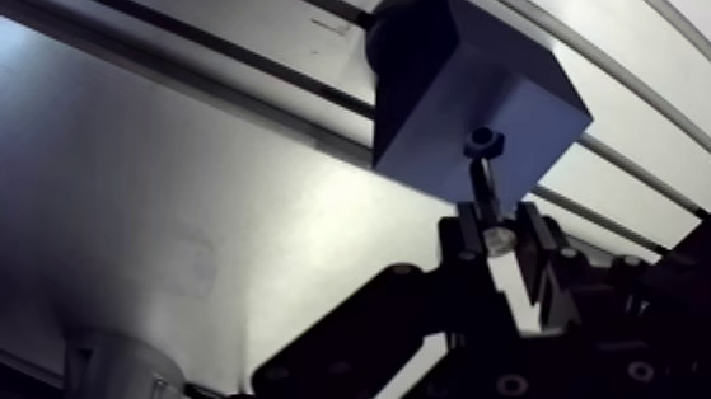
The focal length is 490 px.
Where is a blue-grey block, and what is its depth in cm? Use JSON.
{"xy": [469, 76], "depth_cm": 19.4}
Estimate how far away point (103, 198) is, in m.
0.306
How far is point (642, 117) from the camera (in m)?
0.294
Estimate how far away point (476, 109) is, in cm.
20.4
